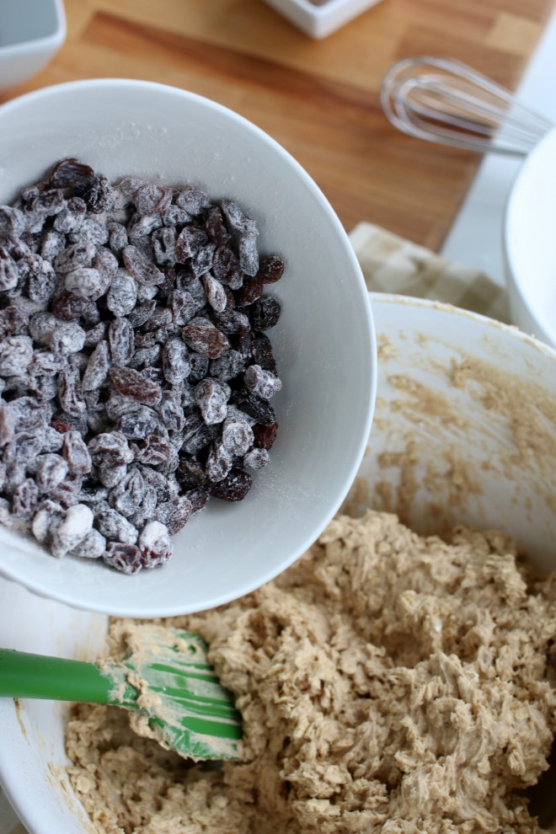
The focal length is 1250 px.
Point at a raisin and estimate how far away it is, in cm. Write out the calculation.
Position in the image: (154, 545)
Edge pixels: (153, 567), (156, 521)
Apparent size = √((156 - 153)² + (567 - 521)²) = 46 px
True size ≈ 1.5 cm
Depth = focal length × true size / apparent size = 1250 × 1.5 / 46 = 40.8 cm
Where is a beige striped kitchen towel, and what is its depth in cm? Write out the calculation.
Position in the image: (424, 273)
Edge pixels: (350, 239), (508, 308)
Apparent size = √((508 - 350)² + (308 - 239)²) = 172 px
True size ≈ 7.9 cm
Depth = focal length × true size / apparent size = 1250 × 7.9 / 172 = 57.4 cm
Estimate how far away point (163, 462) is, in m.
0.412
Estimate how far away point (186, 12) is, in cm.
62.4
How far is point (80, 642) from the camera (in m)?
0.485
